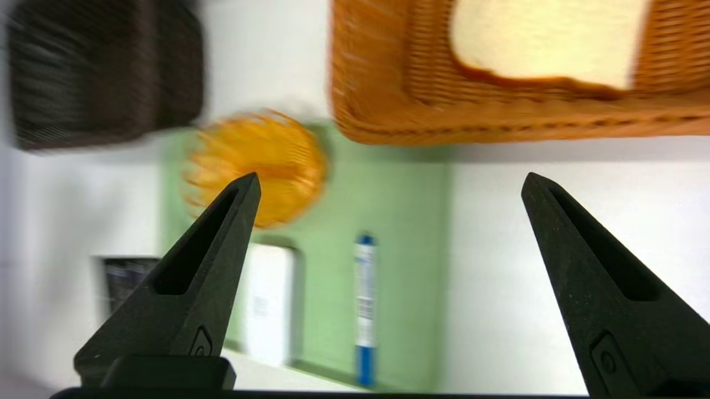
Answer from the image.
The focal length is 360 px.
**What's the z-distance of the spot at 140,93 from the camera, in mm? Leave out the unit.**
361

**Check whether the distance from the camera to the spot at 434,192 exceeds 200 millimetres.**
Yes.

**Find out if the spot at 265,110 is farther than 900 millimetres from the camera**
No.

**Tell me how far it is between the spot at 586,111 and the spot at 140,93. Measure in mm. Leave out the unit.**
391

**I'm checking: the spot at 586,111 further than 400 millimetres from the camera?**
No.

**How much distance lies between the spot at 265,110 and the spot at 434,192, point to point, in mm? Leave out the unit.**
222

